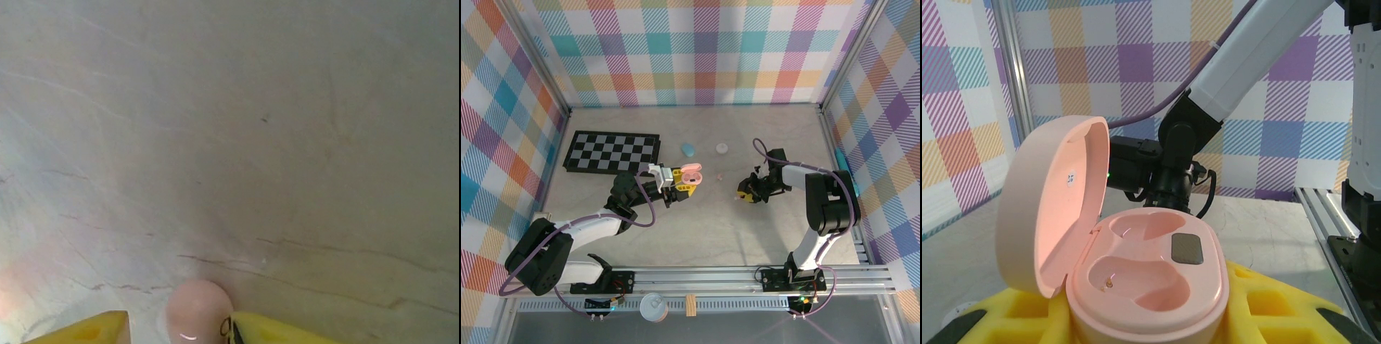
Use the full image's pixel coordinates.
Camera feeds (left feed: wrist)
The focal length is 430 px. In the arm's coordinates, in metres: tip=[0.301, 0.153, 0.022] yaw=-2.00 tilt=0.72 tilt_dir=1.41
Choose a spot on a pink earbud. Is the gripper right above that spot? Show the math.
Pink earbud: pixel (195, 321)
Where the gripper would land: (184, 327)
Error right in the picture: about 0.002 m
Error up in the picture: about 0.002 m
Picture right, in the arm's axes = (cos(yaw), sin(yaw)) = (cos(-2.00), sin(-2.00)) = (-0.416, -0.909)
Picture up, in the arm's axes = (-sin(yaw), cos(yaw)) = (0.909, -0.416)
Move = error right * picture right + error up * picture up = 0.002 * (-0.416, -0.909) + 0.002 * (0.909, -0.416) = (0.001, -0.003) m
Target = tip + move = (0.301, 0.153) + (0.001, -0.003) = (0.302, 0.150) m
Length of the move = sqrt(0.001^2 + (-0.003)^2) = 0.003 m
Lined up (within 0.02 m)? 0.003 < 0.02, so yes
